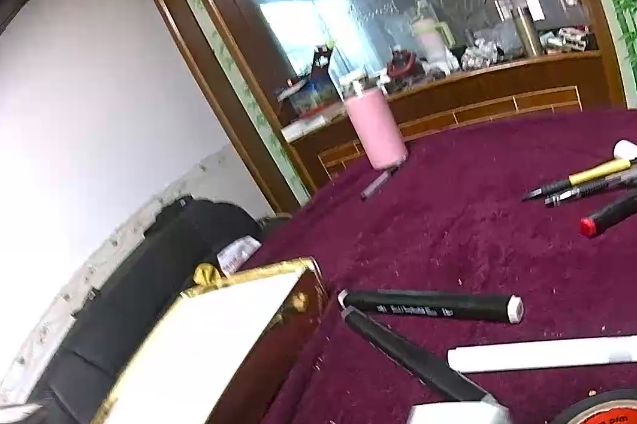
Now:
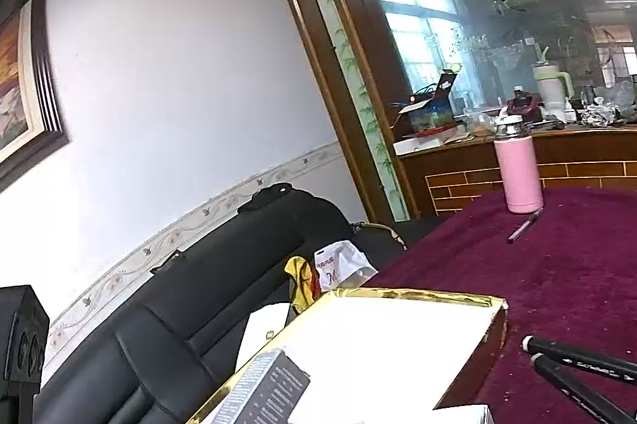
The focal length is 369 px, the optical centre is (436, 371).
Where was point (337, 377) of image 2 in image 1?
[188, 380]
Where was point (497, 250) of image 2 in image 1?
[350, 210]
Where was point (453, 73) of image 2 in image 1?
[328, 49]
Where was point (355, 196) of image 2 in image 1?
[257, 192]
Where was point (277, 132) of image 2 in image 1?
[170, 147]
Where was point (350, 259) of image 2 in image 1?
hidden
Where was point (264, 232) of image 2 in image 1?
[170, 248]
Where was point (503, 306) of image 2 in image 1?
[309, 267]
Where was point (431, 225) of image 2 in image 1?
hidden
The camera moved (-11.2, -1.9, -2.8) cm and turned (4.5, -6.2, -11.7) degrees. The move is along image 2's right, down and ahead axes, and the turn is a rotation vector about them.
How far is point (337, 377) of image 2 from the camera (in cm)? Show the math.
In image 1: (188, 380)
Lens distortion: too large to triangulate
Depth ≈ 36.0 cm
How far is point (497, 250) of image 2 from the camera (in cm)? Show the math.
In image 1: (350, 210)
Lens distortion: too large to triangulate
Depth ≈ 50.8 cm
